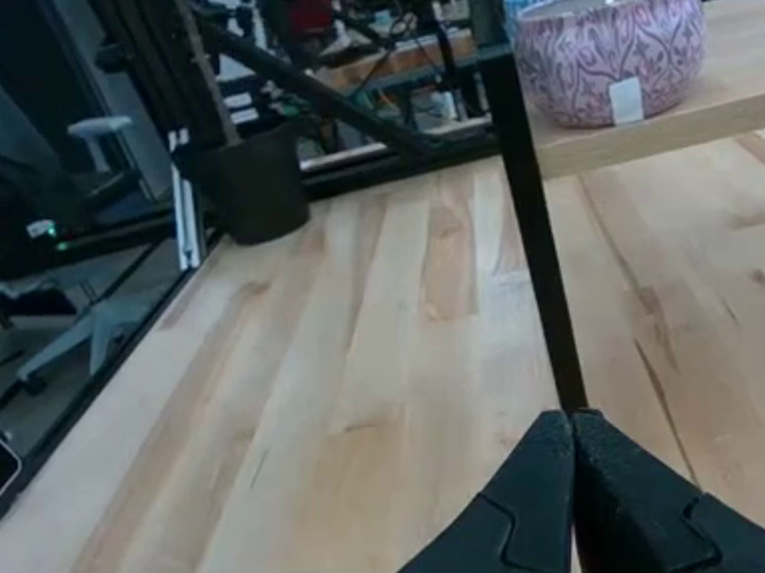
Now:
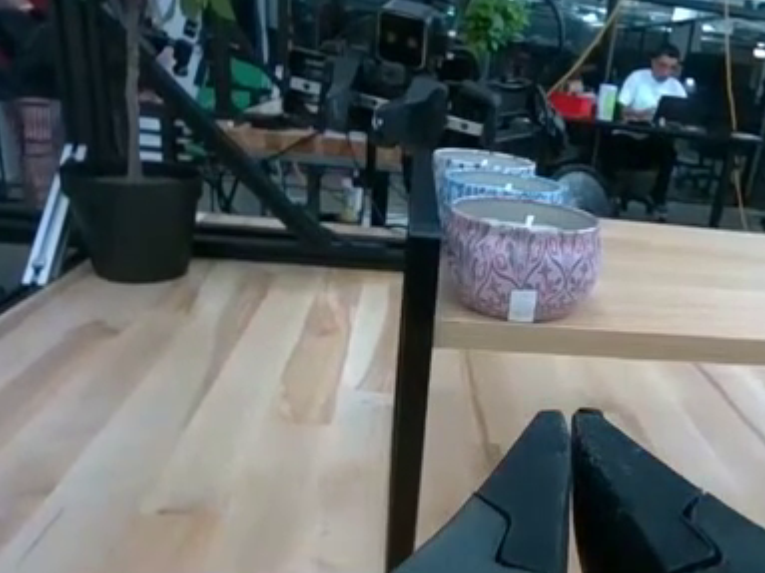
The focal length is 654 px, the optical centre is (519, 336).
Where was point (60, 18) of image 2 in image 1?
[119, 11]
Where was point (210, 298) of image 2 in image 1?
[337, 233]
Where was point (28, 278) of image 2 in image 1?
[184, 264]
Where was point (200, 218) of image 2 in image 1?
[306, 165]
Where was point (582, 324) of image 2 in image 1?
[702, 104]
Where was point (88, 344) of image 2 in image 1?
[247, 303]
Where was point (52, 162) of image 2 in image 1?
[166, 153]
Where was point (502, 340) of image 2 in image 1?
[616, 149]
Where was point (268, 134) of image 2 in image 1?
[346, 69]
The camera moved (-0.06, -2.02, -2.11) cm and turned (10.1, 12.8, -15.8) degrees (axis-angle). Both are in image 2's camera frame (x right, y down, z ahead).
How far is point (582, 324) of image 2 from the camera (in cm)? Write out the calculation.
Match in image 1: (702, 104)
Lens distortion: small
With the camera's turn undone = (702, 104) rotated by (-10.1, -12.8, 15.8) degrees = (585, 267)
Disparity in y = 267 - 324 = -57 px
Pixels from centre = 267 - 336 = -69 px
Depth = (focal length · move down - pixels from centre · move ahead) / disparity = (654 · (-2.02) - (-69) · (-2.11)) / (-57) = (-1321.08 - 145.59) / (-57) = -1466.67 / (-57) = 25.7 cm
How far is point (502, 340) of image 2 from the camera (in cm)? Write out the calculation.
Match in image 1: (616, 149)
Lens distortion: small
With the camera's turn undone = (616, 149) rotated by (-10.1, -12.8, 15.8) degrees = (499, 282)
Disparity in y = 282 - 340 = -58 px
Pixels from centre = 282 - 336 = -54 px
Depth = (focal length · move down - pixels from centre · move ahead) / disparity = (654 · (-2.02) - (-54) · (-2.11)) / (-58) = (-1321.08 - 113.94) / (-58) = -1435.02 / (-58) = 24.7 cm
